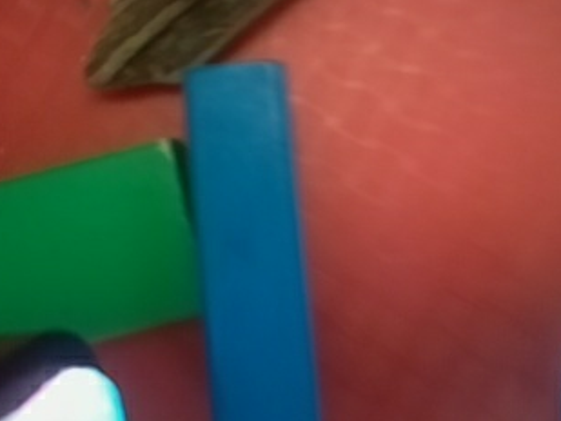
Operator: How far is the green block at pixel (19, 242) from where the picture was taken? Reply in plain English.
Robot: Looking through the camera, the green block at pixel (19, 242) is about 10.5 cm away.
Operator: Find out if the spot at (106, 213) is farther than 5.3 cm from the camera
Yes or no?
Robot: Yes
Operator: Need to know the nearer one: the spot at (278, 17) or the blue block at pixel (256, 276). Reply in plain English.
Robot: In the depth comparison of the spot at (278, 17) and the blue block at pixel (256, 276), the closer one is the blue block at pixel (256, 276).
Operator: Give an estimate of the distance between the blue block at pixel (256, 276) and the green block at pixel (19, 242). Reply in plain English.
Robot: The distance from the blue block at pixel (256, 276) to the green block at pixel (19, 242) is 4.5 cm.
